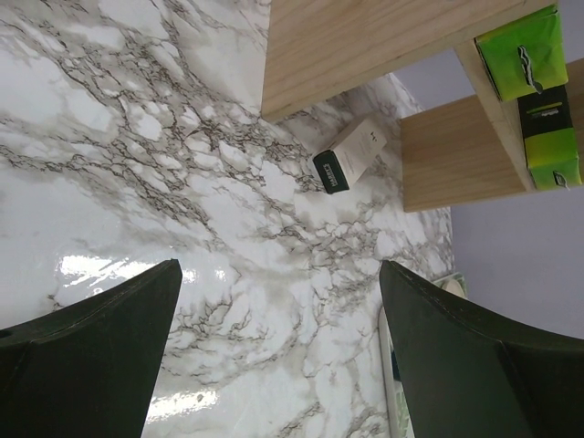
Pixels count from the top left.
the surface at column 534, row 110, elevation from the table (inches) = 9.2
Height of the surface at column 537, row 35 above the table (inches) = 10.0
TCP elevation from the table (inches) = 6.4
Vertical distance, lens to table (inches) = 10.3
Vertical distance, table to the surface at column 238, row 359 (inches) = 0.0
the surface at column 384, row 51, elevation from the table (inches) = 5.9
